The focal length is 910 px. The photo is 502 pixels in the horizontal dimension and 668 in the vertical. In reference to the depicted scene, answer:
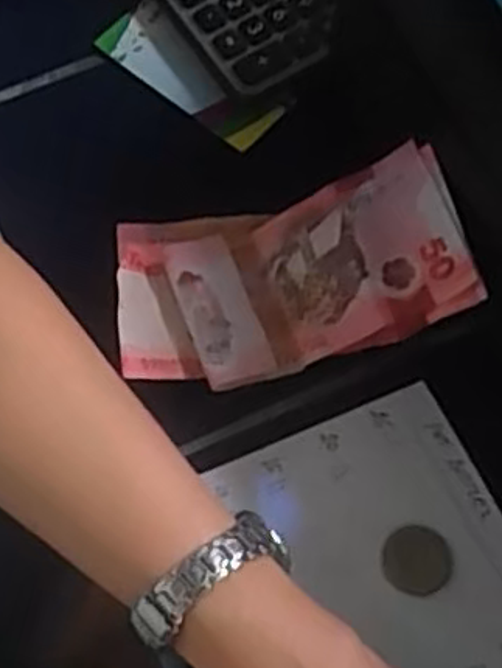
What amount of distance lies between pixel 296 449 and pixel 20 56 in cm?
23.9

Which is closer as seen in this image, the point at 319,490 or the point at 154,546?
the point at 154,546

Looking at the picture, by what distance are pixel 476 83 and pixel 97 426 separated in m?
0.20

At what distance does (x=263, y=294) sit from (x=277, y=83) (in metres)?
0.11

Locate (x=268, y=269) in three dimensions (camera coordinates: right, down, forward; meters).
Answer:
(0.007, -0.029, 0.400)

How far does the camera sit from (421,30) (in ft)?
1.21

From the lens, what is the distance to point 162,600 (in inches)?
11.83

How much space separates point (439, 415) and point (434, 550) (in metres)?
0.05

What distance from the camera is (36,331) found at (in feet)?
1.10

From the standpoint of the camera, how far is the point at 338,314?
1.254ft

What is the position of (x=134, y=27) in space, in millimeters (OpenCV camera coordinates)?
(-60, -156, 454)

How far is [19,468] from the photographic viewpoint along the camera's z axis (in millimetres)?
320

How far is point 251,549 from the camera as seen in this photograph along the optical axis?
1.041 ft

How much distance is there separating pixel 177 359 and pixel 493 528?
0.14m

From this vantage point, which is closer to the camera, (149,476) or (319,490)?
(149,476)

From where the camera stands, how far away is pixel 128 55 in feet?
1.47

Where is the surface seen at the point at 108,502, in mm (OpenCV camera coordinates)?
(-50, 58, 314)

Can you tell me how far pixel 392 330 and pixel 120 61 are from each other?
7.74 inches

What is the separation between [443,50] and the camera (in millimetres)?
369

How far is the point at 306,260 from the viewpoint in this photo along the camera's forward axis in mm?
392
